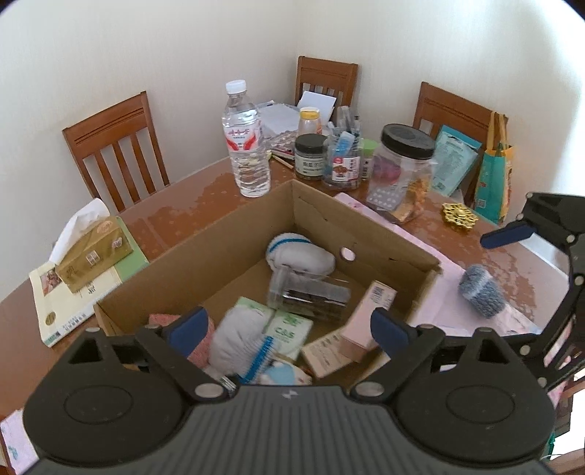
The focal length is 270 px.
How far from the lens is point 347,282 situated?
14.39 inches

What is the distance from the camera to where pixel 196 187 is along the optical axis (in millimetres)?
552

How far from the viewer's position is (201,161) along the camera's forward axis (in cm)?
127.1

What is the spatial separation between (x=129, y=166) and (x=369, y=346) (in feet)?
3.810

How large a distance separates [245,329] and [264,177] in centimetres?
32.4

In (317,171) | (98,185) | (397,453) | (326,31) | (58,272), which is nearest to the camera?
(397,453)

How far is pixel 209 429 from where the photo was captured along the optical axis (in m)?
0.042

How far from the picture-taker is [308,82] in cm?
127.5

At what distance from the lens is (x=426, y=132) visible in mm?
965

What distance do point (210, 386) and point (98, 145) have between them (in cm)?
116.5

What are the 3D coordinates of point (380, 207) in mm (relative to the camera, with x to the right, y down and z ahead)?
(159, -68, 457)

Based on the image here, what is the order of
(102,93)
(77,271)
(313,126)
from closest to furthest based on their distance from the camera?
(77,271)
(313,126)
(102,93)

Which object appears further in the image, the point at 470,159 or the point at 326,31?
the point at 326,31

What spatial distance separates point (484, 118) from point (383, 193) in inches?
27.86

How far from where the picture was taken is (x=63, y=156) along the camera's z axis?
30.31 inches

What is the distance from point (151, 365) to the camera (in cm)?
7.6

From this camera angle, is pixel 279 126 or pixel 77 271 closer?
pixel 77 271

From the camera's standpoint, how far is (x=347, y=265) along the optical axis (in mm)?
366

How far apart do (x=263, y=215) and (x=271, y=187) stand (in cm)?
20.7

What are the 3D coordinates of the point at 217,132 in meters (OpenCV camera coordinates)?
(-0.359, -0.567, 1.247)

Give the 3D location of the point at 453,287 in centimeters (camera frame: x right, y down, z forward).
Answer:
(24.2, 6.1, 34.7)

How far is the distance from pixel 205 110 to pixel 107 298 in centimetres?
116.3

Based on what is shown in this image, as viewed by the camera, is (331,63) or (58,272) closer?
(58,272)
